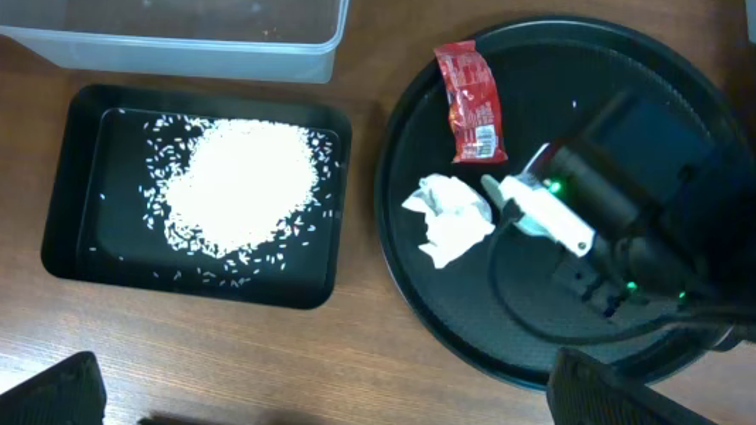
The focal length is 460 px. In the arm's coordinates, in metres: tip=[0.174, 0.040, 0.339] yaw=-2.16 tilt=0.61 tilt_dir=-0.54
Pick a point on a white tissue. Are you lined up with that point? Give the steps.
White tissue: at (446, 199)
Spot straight below the gripper: (339, 303)
Gap right in the image ~ 0.099 m
Gap up in the image ~ 0.099 m
Image right, in the arm's axes = (cos(yaw), sin(yaw)) = (cos(-2.16), sin(-2.16)) = (-0.556, -0.831)
Image up, in the arm's axes = (-sin(yaw), cos(yaw)) = (0.831, -0.556)
Move = gap right * image right + gap up * image up = 0.099 * (-0.556, -0.831) + 0.099 * (0.831, -0.556) = (0.027, -0.137) m
Target = tip + move = (0.174, 0.040) + (0.027, -0.137) = (0.201, -0.097) m
Length of the move = sqrt(0.027**2 + (-0.137)**2) = 0.140 m
Lined up (within 0.02 m)? 0.140 >= 0.02, so no
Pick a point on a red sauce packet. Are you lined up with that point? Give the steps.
Red sauce packet: at (474, 116)
Spot straight below the gripper: (339, 303)
Gap right in the image ~ 0.126 m
Gap up in the image ~ 0.175 m
Image right, in the arm's axes = (cos(yaw), sin(yaw)) = (cos(-2.16), sin(-2.16)) = (-0.556, -0.831)
Image up, in the arm's axes = (-sin(yaw), cos(yaw)) = (0.831, -0.556)
Move = gap right * image right + gap up * image up = 0.126 * (-0.556, -0.831) + 0.175 * (0.831, -0.556) = (0.075, -0.202) m
Target = tip + move = (0.174, 0.040) + (0.075, -0.202) = (0.249, -0.162) m
Length of the move = sqrt(0.075**2 + (-0.202)**2) = 0.215 m
Lined up (within 0.02 m)? 0.215 >= 0.02, so no
